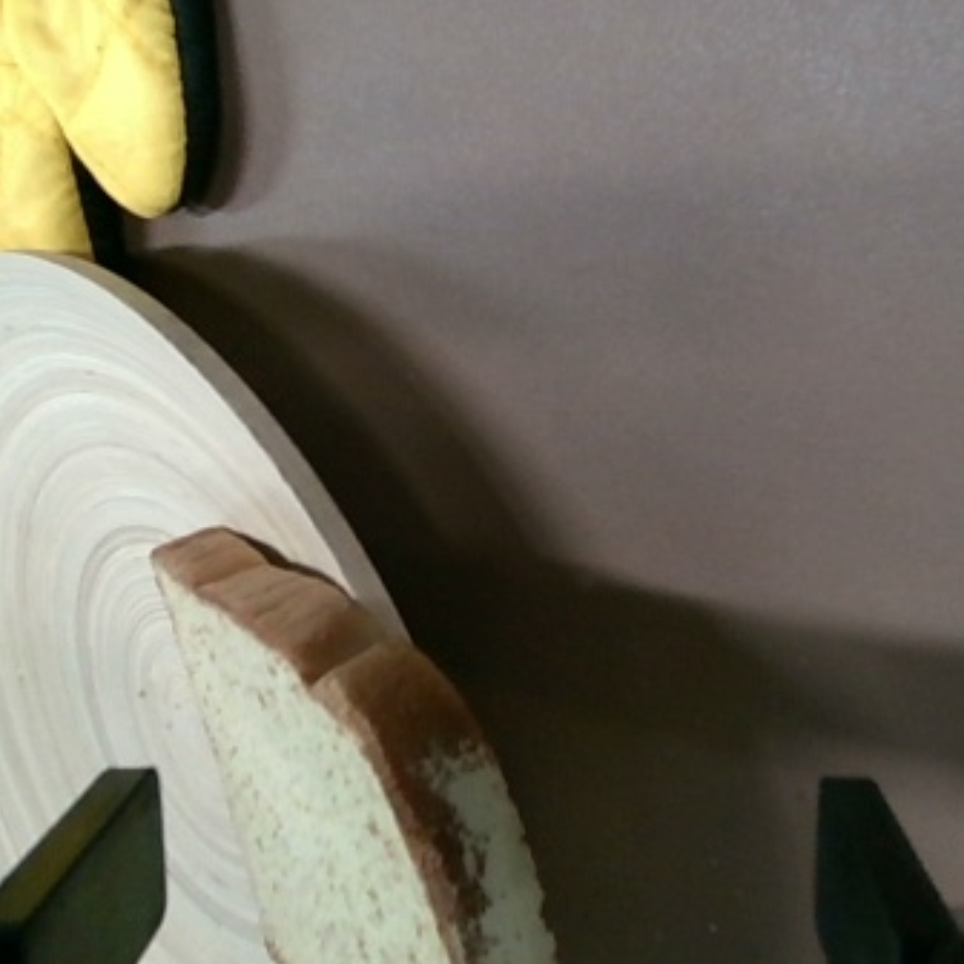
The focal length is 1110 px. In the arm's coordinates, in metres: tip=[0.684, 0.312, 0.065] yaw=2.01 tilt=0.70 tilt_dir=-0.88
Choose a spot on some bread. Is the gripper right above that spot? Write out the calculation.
Bread: at (388, 865)
Spot straight below the gripper: (714, 642)
Offset right in the picture: about -0.024 m
Offset up in the picture: about -0.022 m
Picture right, in the arm's axes = (cos(yaw), sin(yaw)) = (cos(2.01), sin(2.01)) = (-0.425, 0.905)
Picture up, in the arm's axes = (-sin(yaw), cos(yaw)) = (-0.905, -0.425)
Move = offset right * picture right + offset up * picture up = -0.024 * (-0.425, 0.905) + (-0.022) * (-0.905, -0.425) = (0.030, -0.012) m
Target = tip + move = (0.684, 0.312) + (0.030, -0.012) = (0.714, 0.300) m
Distance to move = sqrt(0.030^2 + (-0.012)^2) = 0.032 m
Lined up (within 0.02 m)? 0.032 >= 0.02, so no
